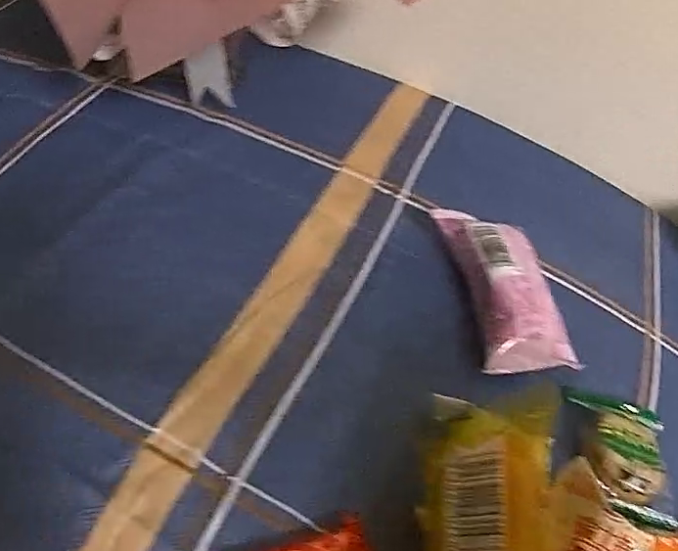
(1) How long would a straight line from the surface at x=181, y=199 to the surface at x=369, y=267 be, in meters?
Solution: About 0.120m.
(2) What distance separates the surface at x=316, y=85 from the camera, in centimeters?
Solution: About 47.7cm from the camera.
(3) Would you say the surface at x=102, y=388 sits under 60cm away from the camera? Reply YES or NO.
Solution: YES
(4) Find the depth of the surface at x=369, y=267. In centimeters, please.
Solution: I'd estimate 35.3cm.
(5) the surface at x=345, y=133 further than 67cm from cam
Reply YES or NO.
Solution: NO
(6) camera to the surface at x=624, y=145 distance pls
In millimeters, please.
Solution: Depth: 469mm.
